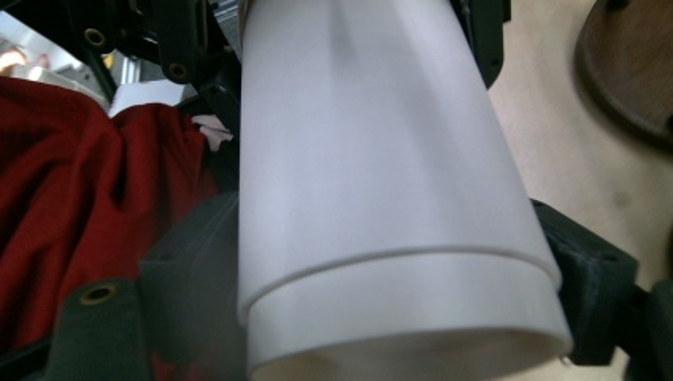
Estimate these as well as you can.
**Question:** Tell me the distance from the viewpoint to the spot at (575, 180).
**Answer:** 15.1 cm

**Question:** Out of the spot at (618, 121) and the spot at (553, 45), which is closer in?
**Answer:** the spot at (618, 121)

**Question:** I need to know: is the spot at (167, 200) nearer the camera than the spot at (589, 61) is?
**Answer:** nope

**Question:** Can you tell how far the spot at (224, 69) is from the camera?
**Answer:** 10.7 cm

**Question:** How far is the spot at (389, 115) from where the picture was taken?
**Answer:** 6.5 cm

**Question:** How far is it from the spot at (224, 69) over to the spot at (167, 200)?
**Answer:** 18.7 cm

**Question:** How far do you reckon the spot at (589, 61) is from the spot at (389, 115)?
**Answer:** 14.6 cm

